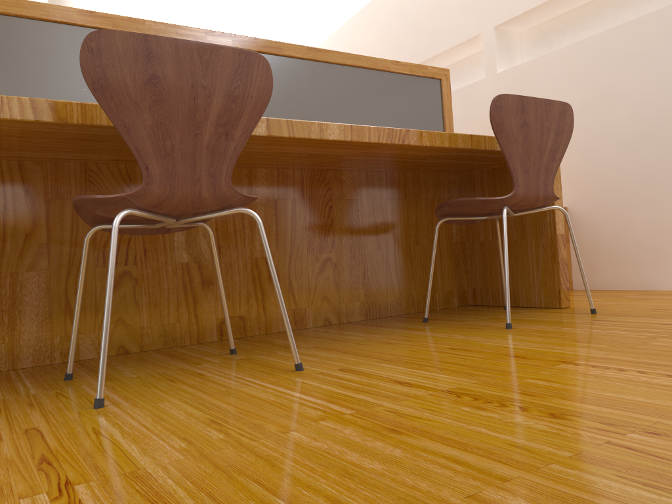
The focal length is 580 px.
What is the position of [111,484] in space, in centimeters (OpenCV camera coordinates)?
(-25, 26, 65)

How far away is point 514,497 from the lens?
0.54m

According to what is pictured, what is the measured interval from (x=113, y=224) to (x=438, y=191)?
156 centimetres

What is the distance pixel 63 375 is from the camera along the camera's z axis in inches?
55.0

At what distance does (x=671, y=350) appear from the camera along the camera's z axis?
1.19 meters

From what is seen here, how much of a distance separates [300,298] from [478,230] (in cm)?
84

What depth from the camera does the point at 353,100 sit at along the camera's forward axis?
2.24 m

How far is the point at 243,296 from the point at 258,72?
86cm

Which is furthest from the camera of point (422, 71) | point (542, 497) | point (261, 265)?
point (422, 71)

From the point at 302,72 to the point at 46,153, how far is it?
970 millimetres

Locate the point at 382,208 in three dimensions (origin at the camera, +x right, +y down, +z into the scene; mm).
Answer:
(178, -168, 2235)

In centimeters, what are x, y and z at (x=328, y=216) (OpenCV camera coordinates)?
(-3, -13, 210)

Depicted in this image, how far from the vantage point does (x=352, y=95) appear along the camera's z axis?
224cm

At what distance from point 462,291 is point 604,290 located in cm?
80

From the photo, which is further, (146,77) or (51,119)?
(51,119)

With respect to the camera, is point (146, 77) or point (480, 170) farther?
point (480, 170)

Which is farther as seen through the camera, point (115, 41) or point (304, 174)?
point (304, 174)

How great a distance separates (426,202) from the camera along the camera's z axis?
2359 millimetres

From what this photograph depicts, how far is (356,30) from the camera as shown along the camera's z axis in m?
4.34

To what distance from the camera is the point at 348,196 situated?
215 centimetres

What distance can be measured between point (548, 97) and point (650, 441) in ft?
8.61

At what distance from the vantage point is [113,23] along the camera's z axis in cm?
176

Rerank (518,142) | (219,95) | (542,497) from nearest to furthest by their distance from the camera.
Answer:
(542,497) → (219,95) → (518,142)
